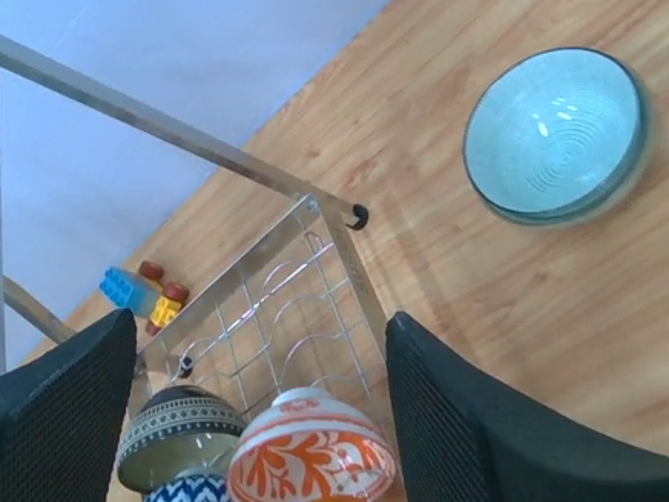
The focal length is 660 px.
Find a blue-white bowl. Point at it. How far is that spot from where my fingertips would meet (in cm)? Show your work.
Where the fingertips would meet: pixel (259, 324), depth ≈ 14.9 cm
Blue-white bowl: pixel (556, 140), depth ≈ 41.6 cm
Forward = object depth − fingertip depth = 41.6 − 14.9 = 26.7 cm
Right of the fingertips ≈ 17.7 cm
Down from the fingertips ≈ -8.0 cm
Straight-line distance = √(forward² + right² + down²) = √(26.7² + 17.7² + (-8.0)²) = 33.0 cm
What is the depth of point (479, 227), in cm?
51.5
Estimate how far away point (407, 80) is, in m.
0.615
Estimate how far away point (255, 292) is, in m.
0.677
